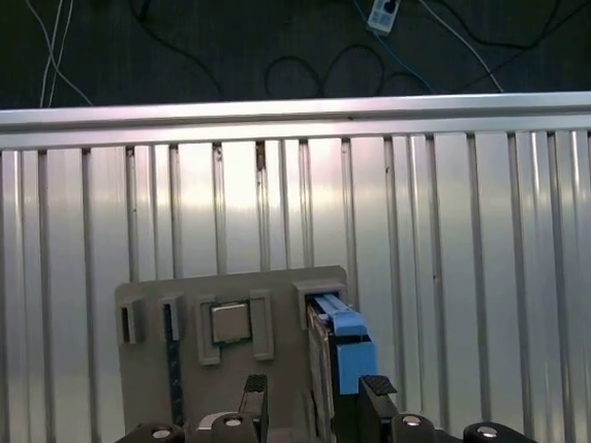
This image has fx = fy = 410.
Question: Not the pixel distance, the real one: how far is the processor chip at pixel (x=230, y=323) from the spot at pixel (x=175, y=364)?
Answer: They're about 5.8 cm apart.

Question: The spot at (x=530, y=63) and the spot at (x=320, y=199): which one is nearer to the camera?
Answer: It looks like the spot at (x=320, y=199) is nearer.

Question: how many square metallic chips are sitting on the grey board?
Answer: just one

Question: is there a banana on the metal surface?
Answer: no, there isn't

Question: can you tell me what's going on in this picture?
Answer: a gripper is reaching toward a blue and black part standing in a grey board that also holds a square metallic chip, all on a ridged metal surface with some cables on the dark floor behind.

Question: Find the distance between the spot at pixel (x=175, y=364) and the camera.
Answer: Looks like 34.2 cm.

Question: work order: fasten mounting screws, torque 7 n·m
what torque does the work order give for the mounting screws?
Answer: the work order gives a torque of 7 n·m.

